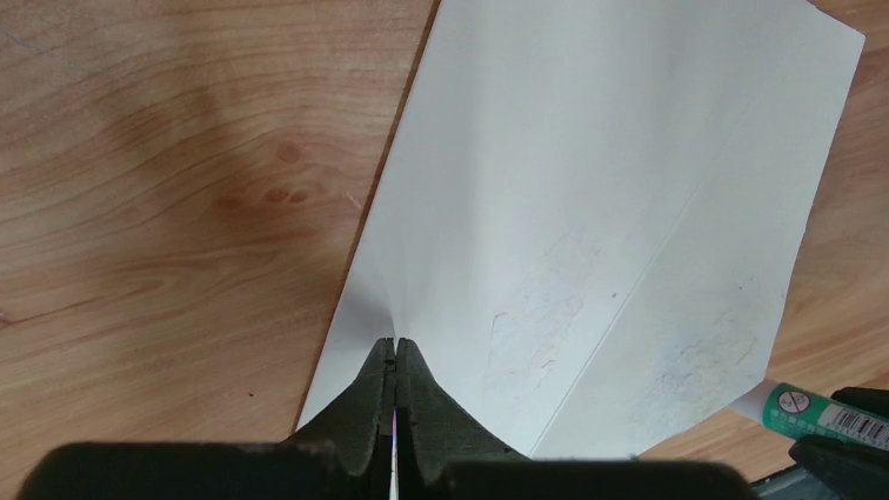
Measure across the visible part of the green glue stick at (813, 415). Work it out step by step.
Real span ≈ 1.5 cm
Opposite edges: (807, 435), (820, 395)
Span in the image = √((820 − 807)² + (435 − 395)²) = 42 px
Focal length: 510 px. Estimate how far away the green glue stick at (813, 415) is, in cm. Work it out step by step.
Distance = focal length × real span ÷ span in the image = 510 × 1.5 ÷ 42 = 18.2 cm
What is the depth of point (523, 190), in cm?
14.4
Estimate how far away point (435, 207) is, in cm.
13.8
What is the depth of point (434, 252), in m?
0.146
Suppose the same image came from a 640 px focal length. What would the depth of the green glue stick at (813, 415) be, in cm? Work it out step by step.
Distance = focal length × real span ÷ span in the image = 640 × 1.5 ÷ 42 = 22.9 cm
